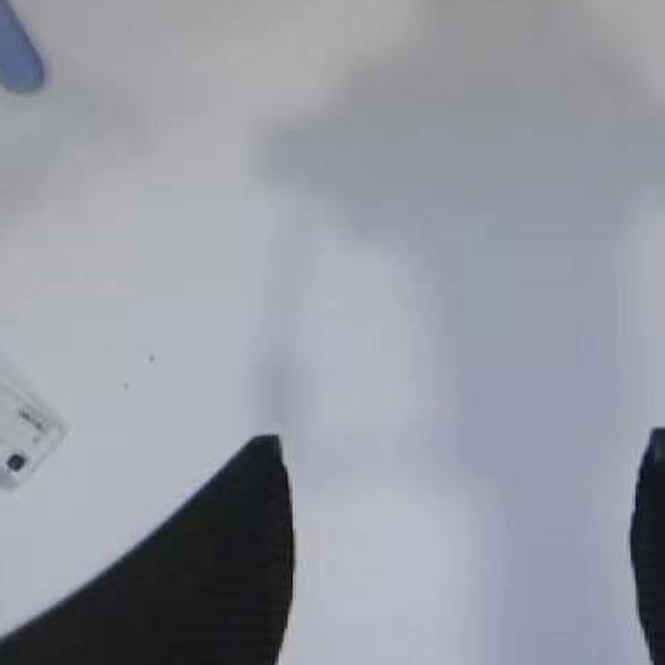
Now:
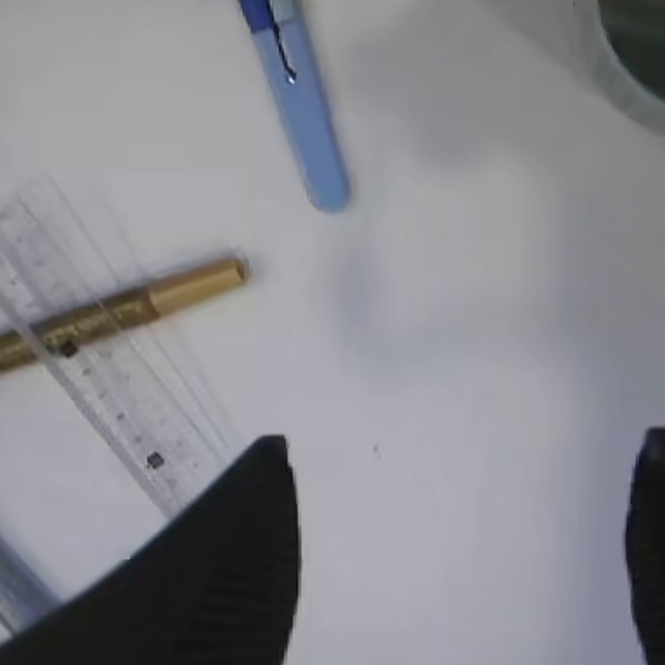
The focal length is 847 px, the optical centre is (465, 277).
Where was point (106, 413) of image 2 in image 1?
out of view
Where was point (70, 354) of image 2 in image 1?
out of view
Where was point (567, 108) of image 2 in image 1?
out of view
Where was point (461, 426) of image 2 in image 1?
[212, 275]
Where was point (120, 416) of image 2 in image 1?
out of view
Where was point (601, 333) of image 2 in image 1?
[328, 149]
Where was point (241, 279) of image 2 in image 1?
out of view
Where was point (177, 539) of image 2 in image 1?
on the gripper
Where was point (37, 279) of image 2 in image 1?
out of view
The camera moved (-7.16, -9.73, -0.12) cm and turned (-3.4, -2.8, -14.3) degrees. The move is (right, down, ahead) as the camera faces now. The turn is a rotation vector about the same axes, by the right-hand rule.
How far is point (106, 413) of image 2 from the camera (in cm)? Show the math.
In image 1: out of view, so can't triangulate
Depth ~ 31.6 cm
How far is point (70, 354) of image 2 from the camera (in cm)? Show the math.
In image 1: out of view, so can't triangulate
Depth ~ 31.1 cm
